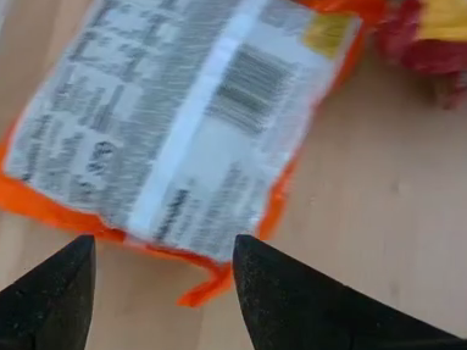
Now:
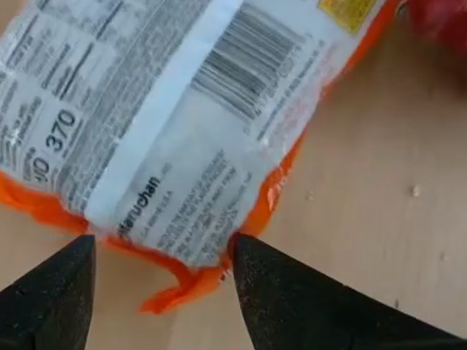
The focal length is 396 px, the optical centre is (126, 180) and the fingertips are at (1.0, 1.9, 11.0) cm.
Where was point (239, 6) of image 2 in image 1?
[237, 46]
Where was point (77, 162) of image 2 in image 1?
[116, 183]
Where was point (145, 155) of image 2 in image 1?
[173, 172]
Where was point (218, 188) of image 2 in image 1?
[236, 193]
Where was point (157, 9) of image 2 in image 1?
[171, 53]
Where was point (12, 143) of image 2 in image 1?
[59, 172]
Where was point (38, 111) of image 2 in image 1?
[81, 144]
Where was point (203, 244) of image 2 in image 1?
[227, 242]
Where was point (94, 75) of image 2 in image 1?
[125, 110]
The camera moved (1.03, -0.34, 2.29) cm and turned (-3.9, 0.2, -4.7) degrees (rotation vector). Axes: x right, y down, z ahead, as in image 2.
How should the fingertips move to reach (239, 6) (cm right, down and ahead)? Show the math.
Match in image 1: (237, 46)
Lens distortion: small
Corrected for the turn = (237, 46) rotated by (3.9, -0.2, 4.7) degrees = (250, 25)
Parallax in y = 25 − 6 = 19 px
Pixels from centre = 25 − 180 = -155 px
Depth = (focal length × move down − pixels from centre × move ahead) ÷ parallax = (396 × (-0.34) − (-155) × 2.29) ÷ 19 = (-134.64 − (-354.95)) ÷ 19 = 220.31 ÷ 19 = 11.6 cm
Right of the camera = (x − centre x) × depth ÷ focal length = (239 − 126) × 11.6 ÷ 396 = 3.3 cm
Down from the camera = (y − centre y) × depth ÷ focal length = (6 − 180) × 11.6 ÷ 396 = -5.1 cm
Offset = (right, down, depth) − fingertips = (3.3, -5.1, 11.6) − (1.0, 1.9, 11.0) = (2.3, -7.0, 0.6) cm
Between the fingers? no
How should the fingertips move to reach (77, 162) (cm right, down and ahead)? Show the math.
Match in image 1: (116, 183)
Lens distortion: small
Corrected for the turn = (116, 183) rotated by (3.9, -0.2, 4.7) degrees = (115, 155)
Parallax in x = 115 − 77 = 38 px
Pixels from centre = 115 − 126 = -11 px
Depth = (focal length × move right − pixels from centre × move ahead) ÷ parallax = (396 × 1.03 − (-11) × 2.29) ÷ 38 = (407.88 − (-25.19)) ÷ 38 = 433.07 ÷ 38 = 11.4 cm
Right of the camera = (x − centre x) × depth ÷ focal length = (77 − 126) × 11.4 ÷ 396 = -1.4 cm
Down from the camera = (y − centre y) × depth ÷ focal length = (162 − 180) × 11.4 ÷ 396 = -0.5 cm
Offset = (right, down, depth) − fingertips = (-1.4, -0.5, 11.4) − (1.0, 1.9, 11.0) = (-2.4, -2.4, 0.4) cm
Between the fingers? no
